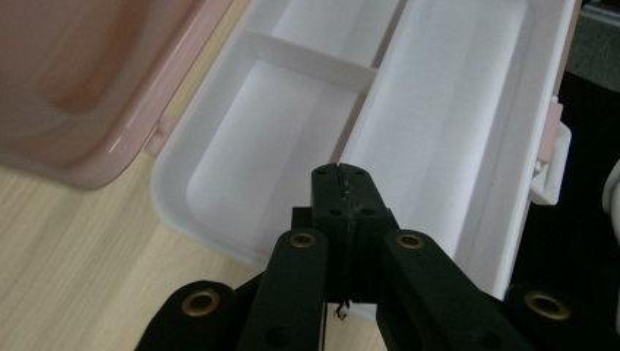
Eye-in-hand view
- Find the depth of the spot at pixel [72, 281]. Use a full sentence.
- The camera is separated from the spot at pixel [72, 281] by 26.1 centimeters.
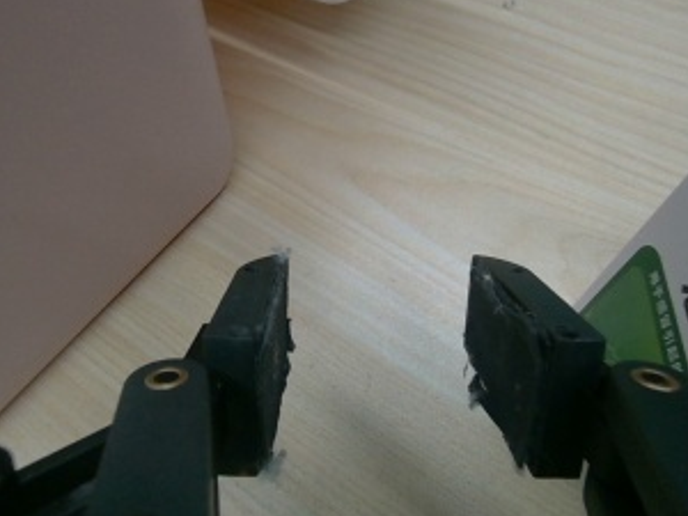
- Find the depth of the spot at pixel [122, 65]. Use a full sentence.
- The camera is separated from the spot at pixel [122, 65] by 11.7 centimeters.
